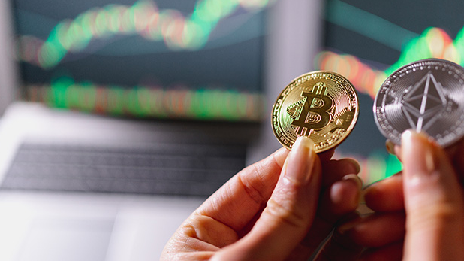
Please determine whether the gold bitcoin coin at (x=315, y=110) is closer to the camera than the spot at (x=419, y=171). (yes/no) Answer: no
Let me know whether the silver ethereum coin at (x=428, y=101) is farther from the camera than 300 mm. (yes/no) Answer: no
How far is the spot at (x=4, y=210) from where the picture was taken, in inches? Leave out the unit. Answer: 12
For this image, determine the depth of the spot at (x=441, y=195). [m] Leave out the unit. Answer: 0.18
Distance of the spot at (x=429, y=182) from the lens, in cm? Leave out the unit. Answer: 18
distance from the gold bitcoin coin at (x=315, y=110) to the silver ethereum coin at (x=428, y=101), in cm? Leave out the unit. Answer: 4
